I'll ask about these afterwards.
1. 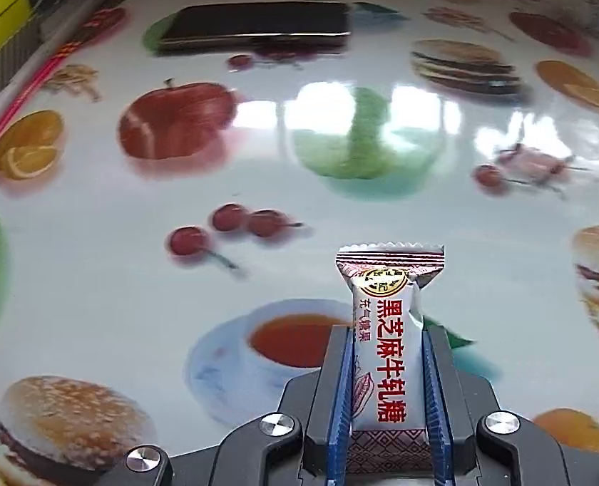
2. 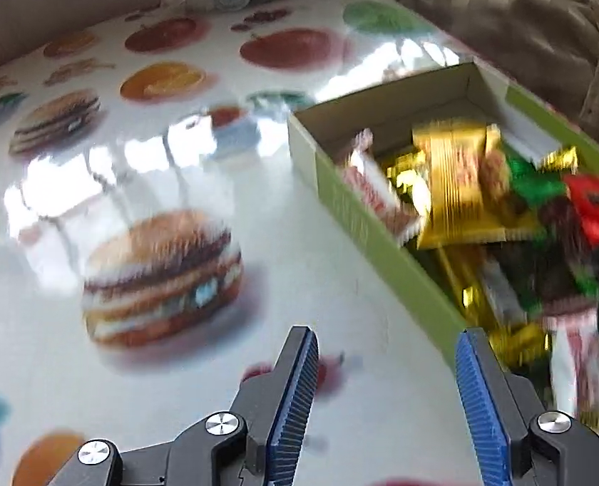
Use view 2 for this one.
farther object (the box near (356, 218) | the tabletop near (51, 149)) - The tabletop.
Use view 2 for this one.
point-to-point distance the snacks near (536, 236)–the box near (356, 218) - 9 centimeters.
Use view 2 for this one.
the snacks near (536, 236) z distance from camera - 19 centimeters.
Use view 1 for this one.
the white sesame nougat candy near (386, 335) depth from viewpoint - 11 centimeters.
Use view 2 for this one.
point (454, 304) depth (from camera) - 18 centimeters.
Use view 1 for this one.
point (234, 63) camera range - 32 centimeters.
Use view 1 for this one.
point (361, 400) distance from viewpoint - 10 centimeters.
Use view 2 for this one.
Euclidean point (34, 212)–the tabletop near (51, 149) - 7 centimeters.
